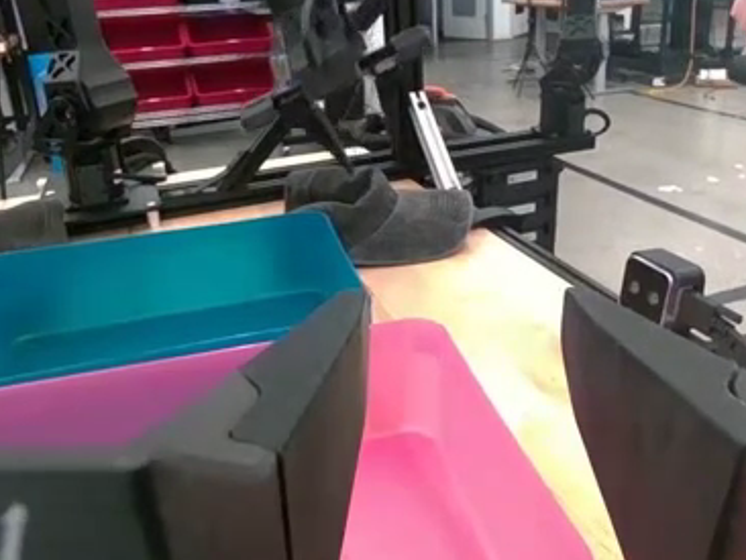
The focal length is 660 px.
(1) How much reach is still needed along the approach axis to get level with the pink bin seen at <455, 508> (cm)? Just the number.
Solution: 15.7
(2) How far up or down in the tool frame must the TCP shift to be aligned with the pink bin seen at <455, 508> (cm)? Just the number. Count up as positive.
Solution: -19.4
